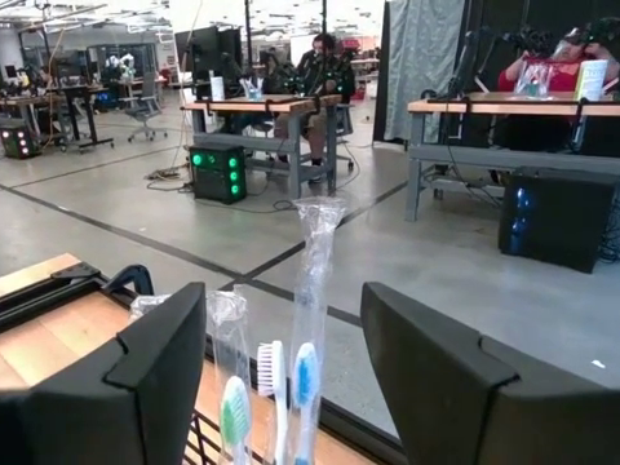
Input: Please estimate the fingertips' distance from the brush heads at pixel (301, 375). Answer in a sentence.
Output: Distance from the claw tips to the brush heads at pixel (301, 375) is estimated at 12.6 cm.
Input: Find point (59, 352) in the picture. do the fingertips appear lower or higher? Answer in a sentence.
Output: The fingertips are higher in the picture.
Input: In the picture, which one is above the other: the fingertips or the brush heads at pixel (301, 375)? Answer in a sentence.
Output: In the picture, the fingertips are above the brush heads at pixel (301, 375).
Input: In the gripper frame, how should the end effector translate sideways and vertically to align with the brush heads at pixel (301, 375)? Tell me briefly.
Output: Go 1.6 cm to the right and 9.3 cm down.
